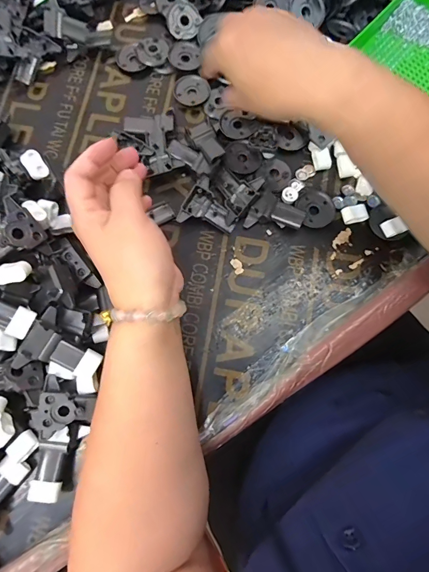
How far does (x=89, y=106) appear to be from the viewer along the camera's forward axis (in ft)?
1.368

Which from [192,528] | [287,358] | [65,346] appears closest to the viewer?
[192,528]

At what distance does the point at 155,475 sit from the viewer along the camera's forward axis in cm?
26.1

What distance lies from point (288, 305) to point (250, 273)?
0.169 ft

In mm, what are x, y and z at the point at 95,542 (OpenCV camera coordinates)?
(-85, 184, 249)

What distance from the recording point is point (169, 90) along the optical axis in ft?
1.378

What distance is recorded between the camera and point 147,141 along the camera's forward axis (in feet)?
1.268

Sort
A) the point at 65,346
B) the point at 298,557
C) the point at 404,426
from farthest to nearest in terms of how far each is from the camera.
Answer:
1. the point at 65,346
2. the point at 404,426
3. the point at 298,557

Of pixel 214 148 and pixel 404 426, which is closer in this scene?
pixel 404 426

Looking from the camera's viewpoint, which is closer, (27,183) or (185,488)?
(185,488)

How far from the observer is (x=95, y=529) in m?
0.252

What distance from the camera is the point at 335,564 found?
0.191m

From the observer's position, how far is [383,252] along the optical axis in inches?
14.76

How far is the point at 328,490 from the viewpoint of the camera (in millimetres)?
236

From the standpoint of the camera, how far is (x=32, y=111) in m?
0.416

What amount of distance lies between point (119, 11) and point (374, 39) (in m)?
0.324

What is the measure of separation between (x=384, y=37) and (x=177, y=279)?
0.403 metres

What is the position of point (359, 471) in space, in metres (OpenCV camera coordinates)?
(0.098, 0.125, 0.235)

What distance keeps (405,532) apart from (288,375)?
163mm

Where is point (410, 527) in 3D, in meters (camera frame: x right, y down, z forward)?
(0.105, 0.129, 0.187)

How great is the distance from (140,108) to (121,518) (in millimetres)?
419

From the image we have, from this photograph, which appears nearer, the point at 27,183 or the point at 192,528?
the point at 192,528

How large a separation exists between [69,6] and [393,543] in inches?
23.86
